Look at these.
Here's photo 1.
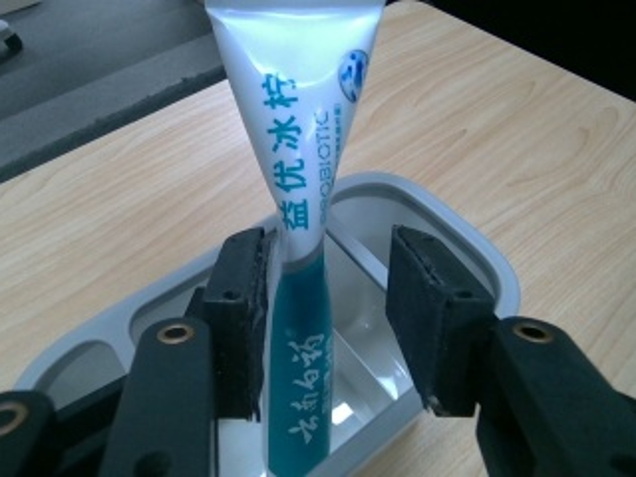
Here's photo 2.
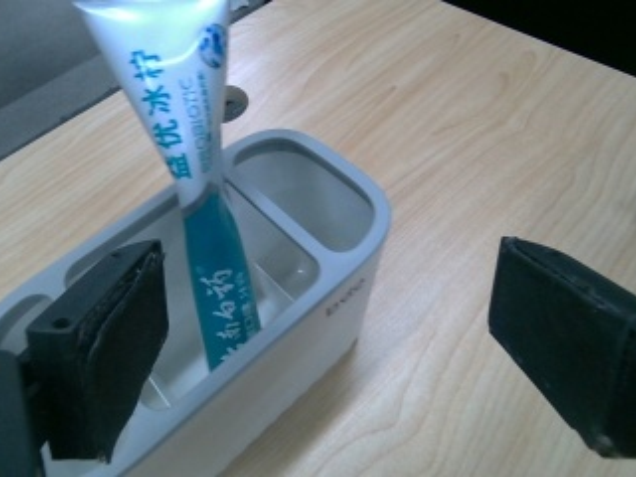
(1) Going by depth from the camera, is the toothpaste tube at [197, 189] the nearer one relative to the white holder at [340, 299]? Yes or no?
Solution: yes
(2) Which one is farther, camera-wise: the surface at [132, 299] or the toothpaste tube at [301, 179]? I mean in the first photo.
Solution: the surface at [132, 299]
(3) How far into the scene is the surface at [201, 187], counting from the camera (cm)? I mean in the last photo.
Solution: approx. 13.6 centimeters
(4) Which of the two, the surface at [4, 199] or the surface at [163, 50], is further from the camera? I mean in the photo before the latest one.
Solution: the surface at [163, 50]
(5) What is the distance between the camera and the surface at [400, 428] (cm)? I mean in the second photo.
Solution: approx. 22.5 centimeters
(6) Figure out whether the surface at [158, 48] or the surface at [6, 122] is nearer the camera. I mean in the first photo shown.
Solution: the surface at [6, 122]
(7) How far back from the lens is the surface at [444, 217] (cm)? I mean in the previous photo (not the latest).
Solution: approx. 15.6 centimeters
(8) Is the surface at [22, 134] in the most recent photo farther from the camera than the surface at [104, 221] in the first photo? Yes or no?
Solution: yes
